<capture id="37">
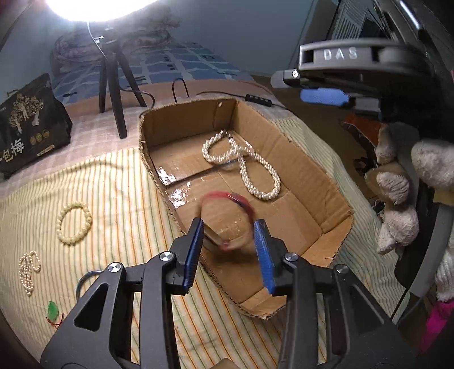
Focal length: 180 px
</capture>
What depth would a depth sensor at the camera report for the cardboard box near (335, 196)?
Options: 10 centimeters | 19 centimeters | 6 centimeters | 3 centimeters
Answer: 19 centimeters
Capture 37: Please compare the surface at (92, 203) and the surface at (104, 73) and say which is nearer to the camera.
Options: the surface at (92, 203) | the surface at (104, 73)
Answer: the surface at (92, 203)
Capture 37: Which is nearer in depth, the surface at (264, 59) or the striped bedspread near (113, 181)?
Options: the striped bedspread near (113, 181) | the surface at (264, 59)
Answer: the striped bedspread near (113, 181)
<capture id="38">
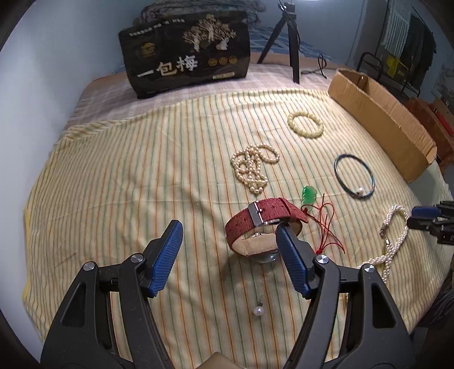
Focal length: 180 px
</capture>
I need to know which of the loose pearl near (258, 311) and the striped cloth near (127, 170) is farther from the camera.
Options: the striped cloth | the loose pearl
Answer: the striped cloth
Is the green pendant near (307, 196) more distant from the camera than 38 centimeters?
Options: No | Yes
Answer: No
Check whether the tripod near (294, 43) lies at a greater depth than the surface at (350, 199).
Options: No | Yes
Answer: Yes
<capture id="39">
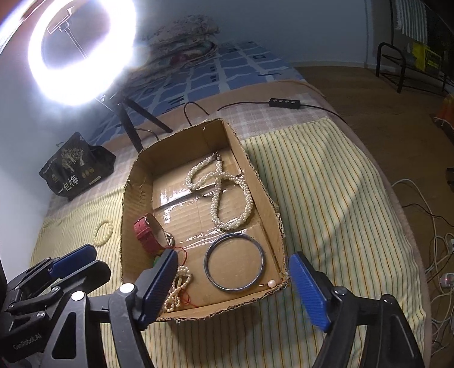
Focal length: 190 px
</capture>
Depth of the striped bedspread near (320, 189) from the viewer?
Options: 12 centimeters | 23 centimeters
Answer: 23 centimeters
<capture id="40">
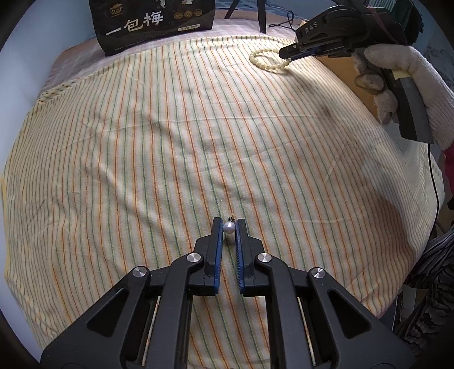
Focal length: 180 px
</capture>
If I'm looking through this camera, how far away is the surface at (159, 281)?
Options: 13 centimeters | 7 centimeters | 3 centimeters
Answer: 7 centimeters
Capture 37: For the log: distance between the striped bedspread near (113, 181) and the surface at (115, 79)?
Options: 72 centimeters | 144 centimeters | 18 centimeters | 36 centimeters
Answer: 18 centimeters
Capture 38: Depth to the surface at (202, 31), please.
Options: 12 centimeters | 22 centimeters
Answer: 22 centimeters
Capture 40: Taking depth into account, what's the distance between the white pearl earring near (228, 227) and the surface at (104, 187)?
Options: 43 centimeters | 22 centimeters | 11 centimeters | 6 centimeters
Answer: 11 centimeters
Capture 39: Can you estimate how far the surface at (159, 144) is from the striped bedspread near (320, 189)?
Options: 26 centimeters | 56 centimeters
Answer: 26 centimeters
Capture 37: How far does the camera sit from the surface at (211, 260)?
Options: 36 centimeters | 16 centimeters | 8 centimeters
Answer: 16 centimeters
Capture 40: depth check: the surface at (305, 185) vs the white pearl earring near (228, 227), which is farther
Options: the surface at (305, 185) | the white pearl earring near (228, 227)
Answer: the surface at (305, 185)
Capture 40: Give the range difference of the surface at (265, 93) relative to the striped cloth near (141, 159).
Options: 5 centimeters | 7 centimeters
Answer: 5 centimeters
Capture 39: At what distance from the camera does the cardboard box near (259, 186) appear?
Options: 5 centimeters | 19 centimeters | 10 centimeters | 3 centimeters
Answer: 19 centimeters
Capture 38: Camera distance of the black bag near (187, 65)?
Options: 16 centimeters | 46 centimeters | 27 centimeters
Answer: 27 centimeters
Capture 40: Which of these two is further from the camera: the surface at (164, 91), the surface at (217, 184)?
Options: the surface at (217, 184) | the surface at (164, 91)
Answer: the surface at (164, 91)
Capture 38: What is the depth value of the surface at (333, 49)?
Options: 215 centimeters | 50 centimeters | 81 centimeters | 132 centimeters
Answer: 132 centimeters
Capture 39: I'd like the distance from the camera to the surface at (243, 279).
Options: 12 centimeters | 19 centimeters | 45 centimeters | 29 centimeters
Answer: 19 centimeters
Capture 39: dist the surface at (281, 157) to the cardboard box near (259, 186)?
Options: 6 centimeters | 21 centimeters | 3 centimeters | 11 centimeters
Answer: 11 centimeters
